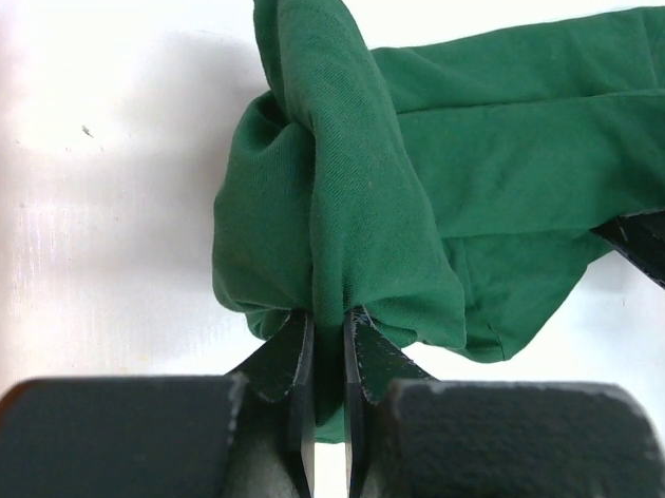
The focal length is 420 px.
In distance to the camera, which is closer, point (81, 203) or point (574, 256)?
point (81, 203)

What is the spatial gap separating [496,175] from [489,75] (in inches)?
2.78

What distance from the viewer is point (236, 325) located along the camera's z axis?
0.252 m

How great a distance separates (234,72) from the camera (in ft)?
0.806

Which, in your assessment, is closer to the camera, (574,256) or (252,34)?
(252,34)

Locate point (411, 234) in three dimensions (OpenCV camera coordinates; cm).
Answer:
(2.6, -0.5, 13.8)

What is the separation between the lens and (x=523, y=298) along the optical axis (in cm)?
28.7

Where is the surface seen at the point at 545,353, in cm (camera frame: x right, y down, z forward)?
(17.3, 8.5, 33.2)

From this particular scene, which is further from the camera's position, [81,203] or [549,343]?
[549,343]

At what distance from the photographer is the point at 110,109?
225mm

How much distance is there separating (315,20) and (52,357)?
215 millimetres

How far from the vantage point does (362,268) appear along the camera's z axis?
12.5cm

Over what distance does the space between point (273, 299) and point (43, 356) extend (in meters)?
0.168

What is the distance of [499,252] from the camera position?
27.9cm

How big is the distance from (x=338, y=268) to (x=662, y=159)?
0.926 feet

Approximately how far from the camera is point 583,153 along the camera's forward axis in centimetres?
27.5

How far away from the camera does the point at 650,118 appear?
27.5 cm
